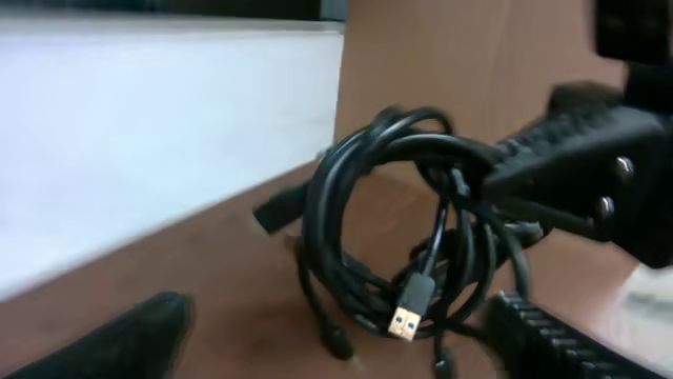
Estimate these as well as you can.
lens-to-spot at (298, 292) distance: 574 millimeters
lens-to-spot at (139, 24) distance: 538 millimeters
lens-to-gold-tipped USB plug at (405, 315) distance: 153 millimeters
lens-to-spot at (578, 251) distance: 772 millimeters
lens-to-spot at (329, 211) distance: 142 millimeters
